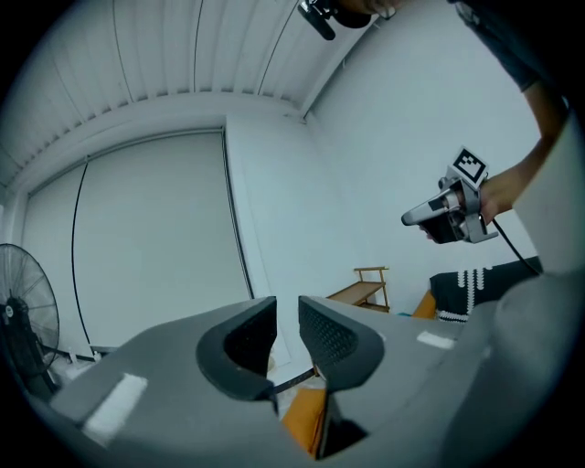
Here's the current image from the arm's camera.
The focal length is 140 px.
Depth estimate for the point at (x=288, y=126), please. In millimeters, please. It's about 1414 mm away.
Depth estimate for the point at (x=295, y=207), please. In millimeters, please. It's about 1163 mm away.
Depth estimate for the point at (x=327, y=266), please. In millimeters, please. It's about 1140 mm away.
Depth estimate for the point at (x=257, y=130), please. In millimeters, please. It's about 1226 mm away.
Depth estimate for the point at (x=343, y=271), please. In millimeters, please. It's about 1193 mm away.
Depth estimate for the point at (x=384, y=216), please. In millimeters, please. It's about 1051 mm away.
